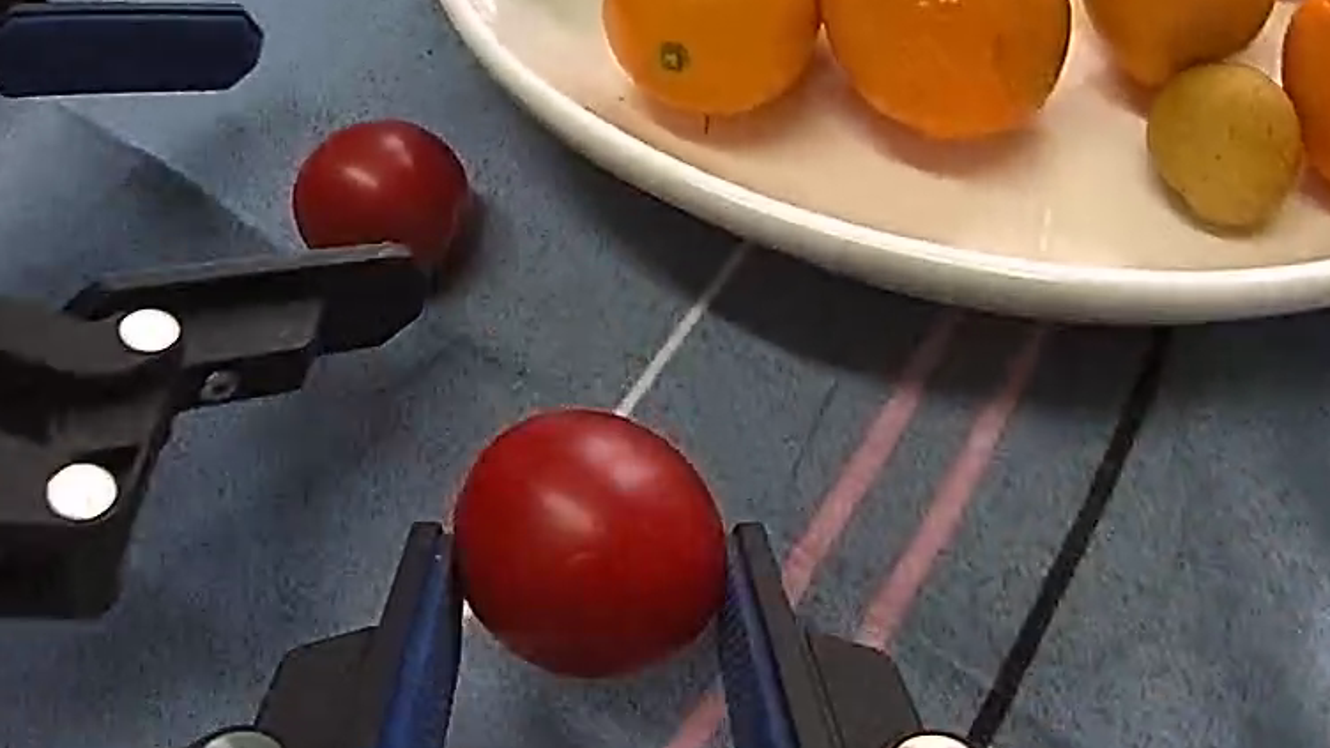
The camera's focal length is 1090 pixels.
**Question:** Compared to the white plate at [1049, 214], does the red tomato at [588, 533] lie to the left or the right in this wrist-camera image?
**Answer:** Left.

**Question:** What depth direction, closer to the camera or farther from it, takes the red tomato at [588, 533] to the white plate at [1049, 214]?
**Answer:** Farther.

**Question:** Considering only the image's vertical axis, to reach the white plate at [1049, 214], which way does the red tomato at [588, 533] need to move?
**Answer:** Up.

**Question:** width of the red tomato at [588, 533] more than 0.05 m?
**Answer:** No.

